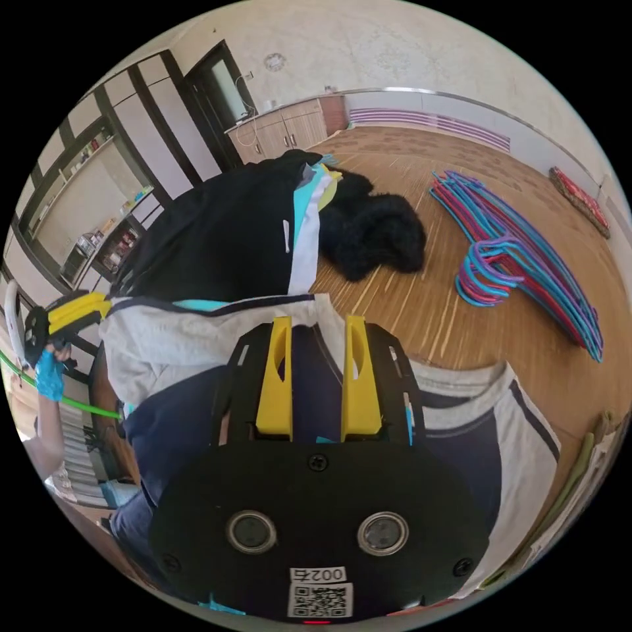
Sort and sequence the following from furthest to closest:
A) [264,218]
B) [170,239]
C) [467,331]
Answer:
[170,239] → [264,218] → [467,331]

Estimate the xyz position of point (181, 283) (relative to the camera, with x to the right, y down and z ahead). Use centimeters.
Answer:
(-21.2, -5.4, 23.5)

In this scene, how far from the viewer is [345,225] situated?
0.799ft

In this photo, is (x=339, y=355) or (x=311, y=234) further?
(x=311, y=234)

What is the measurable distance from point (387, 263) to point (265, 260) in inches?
6.81

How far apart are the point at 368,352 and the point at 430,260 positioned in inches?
10.00

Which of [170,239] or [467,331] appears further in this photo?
[170,239]

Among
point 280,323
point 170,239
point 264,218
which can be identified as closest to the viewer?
point 280,323

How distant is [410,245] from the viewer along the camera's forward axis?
21.7 cm

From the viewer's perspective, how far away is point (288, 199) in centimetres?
23.2

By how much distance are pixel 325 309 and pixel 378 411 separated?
6.87 inches

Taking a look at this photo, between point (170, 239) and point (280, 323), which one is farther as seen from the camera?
point (170, 239)

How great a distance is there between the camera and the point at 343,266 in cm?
26.1

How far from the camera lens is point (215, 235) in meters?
0.262

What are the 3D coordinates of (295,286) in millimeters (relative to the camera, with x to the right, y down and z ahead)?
(-32, -46, 258)

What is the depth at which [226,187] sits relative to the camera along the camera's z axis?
0.355 metres

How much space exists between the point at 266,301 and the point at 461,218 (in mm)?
394

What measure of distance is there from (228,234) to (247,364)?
251 mm

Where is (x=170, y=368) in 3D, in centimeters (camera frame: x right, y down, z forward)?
(-19.2, 6.6, 18.8)

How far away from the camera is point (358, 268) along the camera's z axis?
0.833ft

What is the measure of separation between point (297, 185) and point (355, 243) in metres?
0.133

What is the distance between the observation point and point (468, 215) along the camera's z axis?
0.786 feet

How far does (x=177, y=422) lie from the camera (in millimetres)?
163
